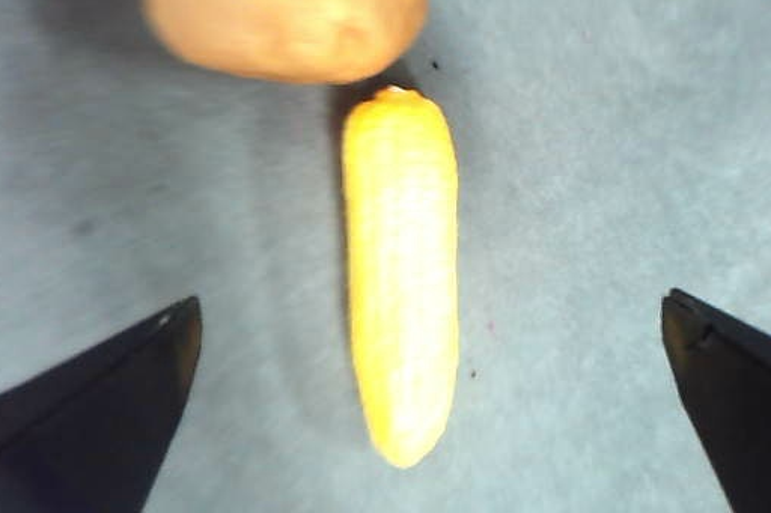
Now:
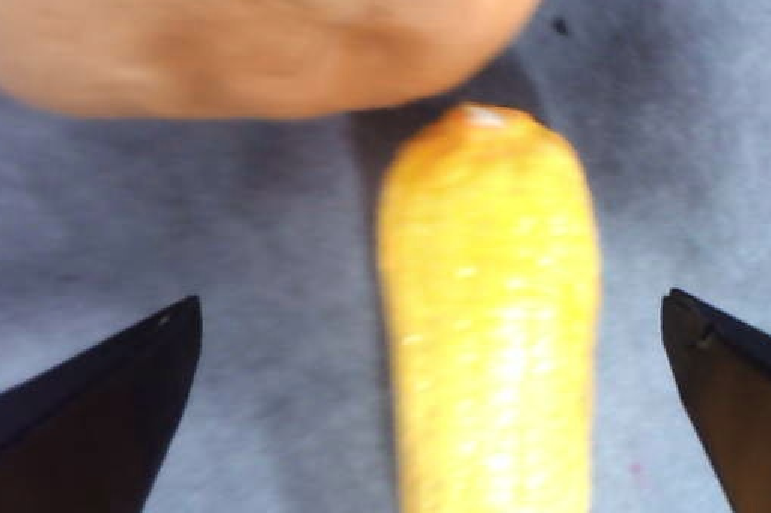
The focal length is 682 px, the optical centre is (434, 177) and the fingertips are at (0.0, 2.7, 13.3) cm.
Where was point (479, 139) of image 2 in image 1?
[394, 97]
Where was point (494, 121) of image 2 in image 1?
[401, 91]
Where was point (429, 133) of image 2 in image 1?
[368, 99]
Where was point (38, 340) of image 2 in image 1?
[133, 227]
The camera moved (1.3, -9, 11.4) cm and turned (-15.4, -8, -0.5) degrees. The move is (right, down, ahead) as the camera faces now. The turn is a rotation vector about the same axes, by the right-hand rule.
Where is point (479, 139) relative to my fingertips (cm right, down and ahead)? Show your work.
In image 1: (394, 97)
Lens distortion: small
Without the rotation = (394, 97) rotated by (15.4, 8, 0.5) degrees = (492, -100)
Disparity in y = -100 - 139 = -239 px
Pixels from centre = -100 - 177 = -277 px
Depth = (focal length × move down - pixels from centre × move ahead) / disparity = (682 × (-9) - (-277) × 11.4) / (-239) = (-6138 - (-3157.8)) / (-239) = -2980.2 / (-239) = 12.5 cm
Right of the camera = (x - centre x) × depth / focal length = (479 - 434) × 12.5 / 682 = 0.8 cm
Down from the camera = (y - centre y) × depth / focal length = (139 - 177) × 12.5 / 682 = -0.7 cm
From the fingertips = (right, down, depth) - fingertips = (0.8, -0.7, 12.5) - (0.0, 2.7, 13.3) = (0.8, -3.4, -0.8) cm
Between the fingers? no
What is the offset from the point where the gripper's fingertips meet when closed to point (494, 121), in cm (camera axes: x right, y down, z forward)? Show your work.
In image 1: (401, 91)
Lens distortion: small
Without the rotation = (401, 91) rotated by (15.4, 8, 0.5) degrees = (500, -108)
Disparity in y = -108 - 121 = -229 px
Pixels from centre = -108 - 177 = -285 px
Depth = (focal length × move down - pixels from centre × move ahead) / disparity = (682 × (-9) - (-285) × 11.4) / (-229) = (-6138 - (-3249)) / (-229) = -2889 / (-229) = 12.6 cm
Right of the camera = (x - centre x) × depth / focal length = (494 - 434) × 12.6 / 682 = 1.1 cm
Down from the camera = (y - centre y) × depth / focal length = (121 - 177) × 12.6 / 682 = -1.0 cm
From the fingertips = (right, down, depth) - fingertips = (1.1, -1.0, 12.6) - (0.0, 2.7, 13.3) = (1.1, -3.7, -0.7) cm
Between the fingers? no
